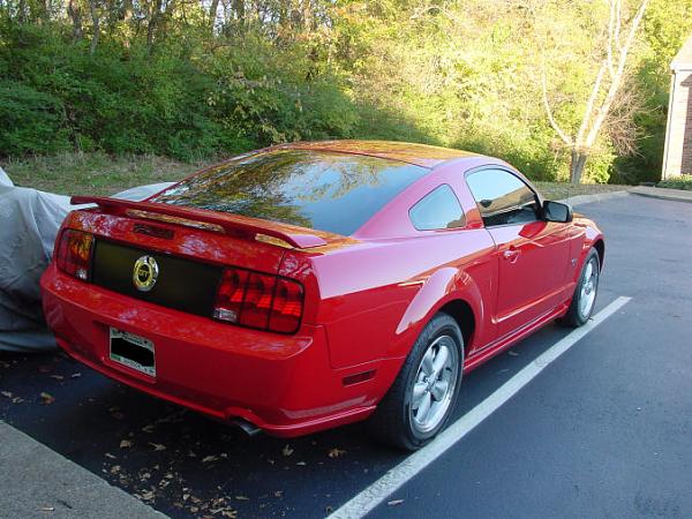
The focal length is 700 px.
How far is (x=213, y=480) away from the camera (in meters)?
3.17

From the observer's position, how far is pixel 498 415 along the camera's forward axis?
4.13m

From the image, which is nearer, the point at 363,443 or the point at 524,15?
the point at 363,443

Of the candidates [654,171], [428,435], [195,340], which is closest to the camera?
[195,340]

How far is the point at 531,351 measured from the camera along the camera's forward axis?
209 inches

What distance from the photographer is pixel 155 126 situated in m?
13.8

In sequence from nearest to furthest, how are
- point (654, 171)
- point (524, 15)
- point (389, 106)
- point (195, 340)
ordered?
point (195, 340), point (389, 106), point (524, 15), point (654, 171)

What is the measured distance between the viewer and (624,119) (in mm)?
29078

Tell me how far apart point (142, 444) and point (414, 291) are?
1.53 m

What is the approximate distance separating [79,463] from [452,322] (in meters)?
1.94

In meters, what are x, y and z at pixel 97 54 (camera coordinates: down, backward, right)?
(-3.83, -13.12, -4.65)

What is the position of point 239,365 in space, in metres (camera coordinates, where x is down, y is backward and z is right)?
(0.43, -2.83, -0.43)

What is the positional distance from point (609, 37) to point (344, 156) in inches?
1025

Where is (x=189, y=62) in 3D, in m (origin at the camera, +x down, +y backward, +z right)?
(-4.11, -14.67, -3.27)

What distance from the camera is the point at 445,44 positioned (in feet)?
80.3

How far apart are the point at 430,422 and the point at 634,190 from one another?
1898cm

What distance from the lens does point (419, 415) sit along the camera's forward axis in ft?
11.9

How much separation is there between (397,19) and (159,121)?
49.2 ft

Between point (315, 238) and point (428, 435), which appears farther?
point (428, 435)

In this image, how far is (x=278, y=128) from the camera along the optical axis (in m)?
15.7

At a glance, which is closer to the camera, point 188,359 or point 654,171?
point 188,359

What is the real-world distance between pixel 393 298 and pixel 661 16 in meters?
38.6

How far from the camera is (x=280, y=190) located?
379 centimetres
